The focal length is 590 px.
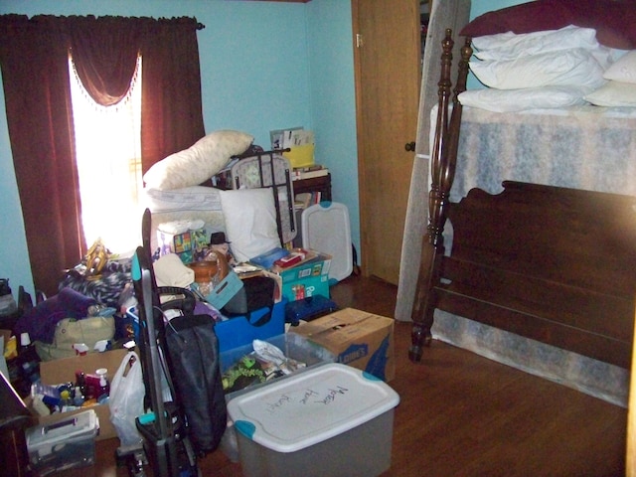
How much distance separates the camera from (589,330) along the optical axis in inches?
98.3

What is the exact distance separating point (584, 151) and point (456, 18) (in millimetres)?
1101

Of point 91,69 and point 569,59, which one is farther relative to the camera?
point 91,69

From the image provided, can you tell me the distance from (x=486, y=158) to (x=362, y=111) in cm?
139

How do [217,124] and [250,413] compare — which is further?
[217,124]

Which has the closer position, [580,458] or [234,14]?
[580,458]

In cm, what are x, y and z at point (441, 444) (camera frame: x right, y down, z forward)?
(50, 83, 239)

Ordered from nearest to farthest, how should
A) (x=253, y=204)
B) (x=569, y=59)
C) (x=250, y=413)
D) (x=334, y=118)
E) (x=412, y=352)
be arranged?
(x=250, y=413), (x=569, y=59), (x=412, y=352), (x=253, y=204), (x=334, y=118)

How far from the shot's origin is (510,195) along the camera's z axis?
2.75 m

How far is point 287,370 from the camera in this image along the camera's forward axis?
104 inches

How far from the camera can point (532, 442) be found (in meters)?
2.37

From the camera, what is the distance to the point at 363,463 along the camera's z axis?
6.97 feet

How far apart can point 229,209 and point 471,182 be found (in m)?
1.49

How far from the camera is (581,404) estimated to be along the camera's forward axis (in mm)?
2607

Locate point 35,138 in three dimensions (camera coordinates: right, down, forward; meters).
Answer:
(-1.66, -0.58, 3.48)

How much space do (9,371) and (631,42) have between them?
3.16 metres

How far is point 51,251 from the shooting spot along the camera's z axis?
3617mm

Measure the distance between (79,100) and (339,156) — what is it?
72.1 inches

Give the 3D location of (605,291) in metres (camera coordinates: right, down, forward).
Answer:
(1.19, 0.22, 2.46)

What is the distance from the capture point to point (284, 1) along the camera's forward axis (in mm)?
4336

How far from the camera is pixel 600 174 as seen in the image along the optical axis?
8.37ft

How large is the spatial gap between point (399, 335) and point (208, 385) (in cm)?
147

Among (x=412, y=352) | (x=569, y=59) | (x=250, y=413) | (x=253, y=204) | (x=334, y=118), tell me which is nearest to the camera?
(x=250, y=413)
